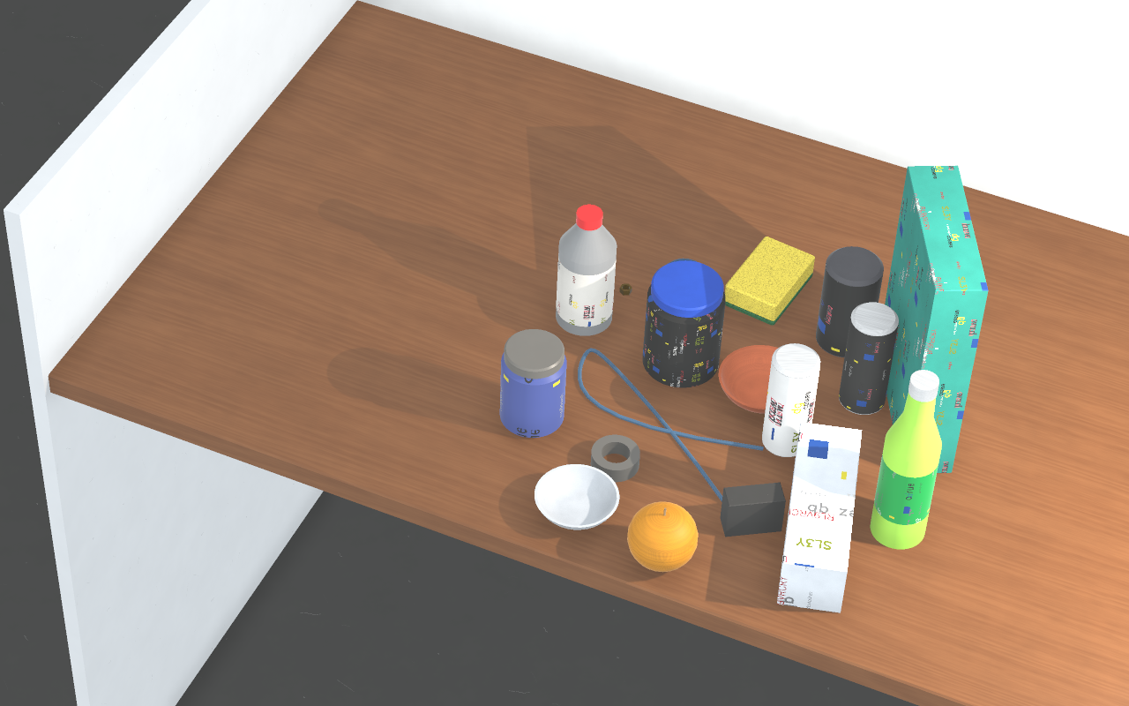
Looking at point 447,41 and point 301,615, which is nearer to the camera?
point 447,41

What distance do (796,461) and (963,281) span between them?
27.4 centimetres

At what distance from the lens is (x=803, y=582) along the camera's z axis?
284.2 centimetres

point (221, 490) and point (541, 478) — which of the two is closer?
point (541, 478)

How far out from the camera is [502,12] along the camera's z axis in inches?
138.60

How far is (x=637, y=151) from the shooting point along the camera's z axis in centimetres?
338.7

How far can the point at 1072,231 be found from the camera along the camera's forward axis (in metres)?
3.309

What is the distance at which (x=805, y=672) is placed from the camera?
385.6 centimetres

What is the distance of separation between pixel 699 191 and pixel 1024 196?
0.406m

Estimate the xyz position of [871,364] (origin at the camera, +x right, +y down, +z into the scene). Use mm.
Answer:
(341, 12, 3013)

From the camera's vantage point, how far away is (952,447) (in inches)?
117.61

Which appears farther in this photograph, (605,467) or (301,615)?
(301,615)

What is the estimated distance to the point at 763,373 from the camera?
3111 mm

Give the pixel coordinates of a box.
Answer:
(752, 509)

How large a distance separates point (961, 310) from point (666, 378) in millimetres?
395

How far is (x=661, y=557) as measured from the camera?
9.375 ft

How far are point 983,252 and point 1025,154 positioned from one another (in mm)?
140

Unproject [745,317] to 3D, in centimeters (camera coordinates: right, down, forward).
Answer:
(21.3, -4.2, 318.3)
